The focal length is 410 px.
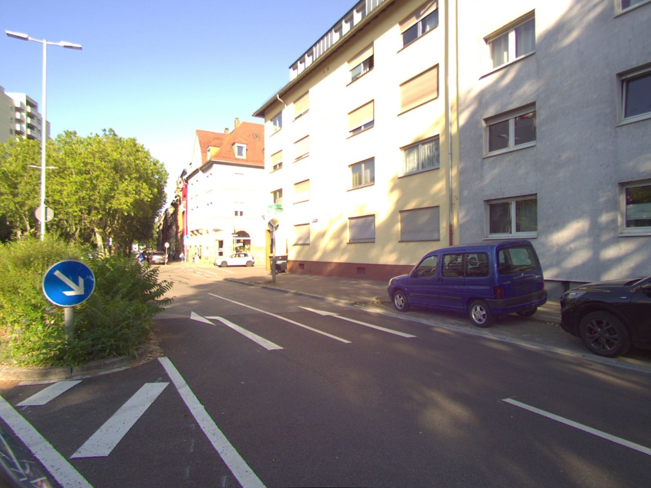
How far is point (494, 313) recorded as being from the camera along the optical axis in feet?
27.6

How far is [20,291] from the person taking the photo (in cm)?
705

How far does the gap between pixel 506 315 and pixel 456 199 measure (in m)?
7.54

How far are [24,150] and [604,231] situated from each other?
52820 millimetres

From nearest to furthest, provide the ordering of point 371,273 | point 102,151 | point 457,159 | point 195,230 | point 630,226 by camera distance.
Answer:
point 630,226 < point 457,159 < point 371,273 < point 102,151 < point 195,230

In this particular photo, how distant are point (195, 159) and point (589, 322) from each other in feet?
180

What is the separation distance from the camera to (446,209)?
50.8 feet

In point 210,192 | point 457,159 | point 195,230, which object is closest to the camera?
point 457,159

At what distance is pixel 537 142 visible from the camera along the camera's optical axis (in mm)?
12212

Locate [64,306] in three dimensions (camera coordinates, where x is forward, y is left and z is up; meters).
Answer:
(6.48, 4.16, -0.97)

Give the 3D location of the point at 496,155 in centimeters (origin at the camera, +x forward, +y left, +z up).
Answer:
(1345, -571, 285)

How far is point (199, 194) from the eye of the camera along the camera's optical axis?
50185mm

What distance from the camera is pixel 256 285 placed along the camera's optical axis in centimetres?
2000

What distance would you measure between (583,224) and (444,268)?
4.67m

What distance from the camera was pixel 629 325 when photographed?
6.07 metres

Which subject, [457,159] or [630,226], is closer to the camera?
[630,226]

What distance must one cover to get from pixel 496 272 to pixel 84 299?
7258 mm

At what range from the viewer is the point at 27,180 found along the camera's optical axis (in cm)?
4401

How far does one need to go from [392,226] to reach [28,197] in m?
42.8

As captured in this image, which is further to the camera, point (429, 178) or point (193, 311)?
point (429, 178)

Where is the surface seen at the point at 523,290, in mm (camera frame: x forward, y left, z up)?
(8460, -4135, -951)

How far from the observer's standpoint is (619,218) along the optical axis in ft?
33.9

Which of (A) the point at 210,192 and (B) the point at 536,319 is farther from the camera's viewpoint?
(A) the point at 210,192
